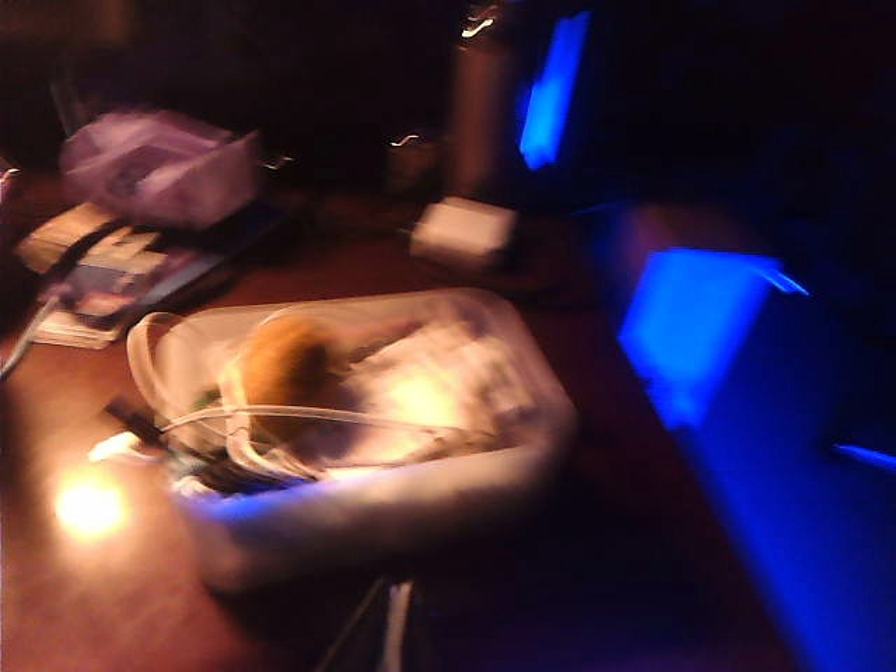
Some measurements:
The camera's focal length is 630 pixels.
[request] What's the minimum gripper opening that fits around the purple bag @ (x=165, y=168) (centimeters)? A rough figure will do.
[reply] 11 centimeters
